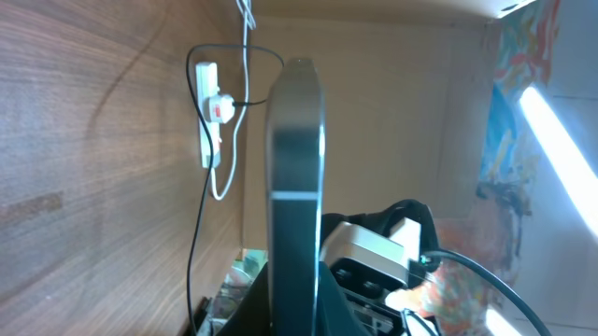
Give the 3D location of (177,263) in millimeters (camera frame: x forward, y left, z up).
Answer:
(523, 211, -164)

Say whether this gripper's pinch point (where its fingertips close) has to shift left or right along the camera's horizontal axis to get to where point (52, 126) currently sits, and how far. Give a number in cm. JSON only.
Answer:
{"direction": "left", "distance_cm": 20.5}

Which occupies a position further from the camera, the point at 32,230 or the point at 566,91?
the point at 566,91

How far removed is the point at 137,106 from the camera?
37.0cm

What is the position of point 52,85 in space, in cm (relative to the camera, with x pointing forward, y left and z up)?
(24.7, 20.3, 6.9)

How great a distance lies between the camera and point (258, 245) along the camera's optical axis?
3.601 ft

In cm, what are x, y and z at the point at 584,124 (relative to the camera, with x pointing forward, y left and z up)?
(237.2, -225.1, 35.1)

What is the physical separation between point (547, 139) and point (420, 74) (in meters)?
1.779

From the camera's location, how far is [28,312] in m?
0.239

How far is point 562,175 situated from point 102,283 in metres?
2.509

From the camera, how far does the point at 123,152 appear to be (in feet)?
1.144

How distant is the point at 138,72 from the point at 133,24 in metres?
0.053

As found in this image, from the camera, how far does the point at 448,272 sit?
8.843 feet

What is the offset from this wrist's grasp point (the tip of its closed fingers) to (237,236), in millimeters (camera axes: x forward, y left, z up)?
(897, 202, -188)

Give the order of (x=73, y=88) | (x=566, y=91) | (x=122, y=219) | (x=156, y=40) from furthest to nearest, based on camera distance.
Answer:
(x=566, y=91), (x=156, y=40), (x=122, y=219), (x=73, y=88)

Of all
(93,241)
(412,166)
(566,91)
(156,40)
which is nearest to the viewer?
(93,241)

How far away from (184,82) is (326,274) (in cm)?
49.3

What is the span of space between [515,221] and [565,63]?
4.388 ft

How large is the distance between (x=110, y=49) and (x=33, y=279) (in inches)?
8.90

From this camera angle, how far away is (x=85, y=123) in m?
0.285

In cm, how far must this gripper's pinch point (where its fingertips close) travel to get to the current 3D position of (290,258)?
4.3

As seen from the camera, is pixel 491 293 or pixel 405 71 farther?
pixel 491 293

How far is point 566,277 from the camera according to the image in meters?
2.638

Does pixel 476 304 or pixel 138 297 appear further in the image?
pixel 476 304

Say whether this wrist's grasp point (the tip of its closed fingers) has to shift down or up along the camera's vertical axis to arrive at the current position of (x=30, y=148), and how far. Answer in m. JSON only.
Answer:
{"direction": "up", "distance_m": 0.049}

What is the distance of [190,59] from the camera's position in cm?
51.3

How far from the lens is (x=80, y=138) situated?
28.1cm
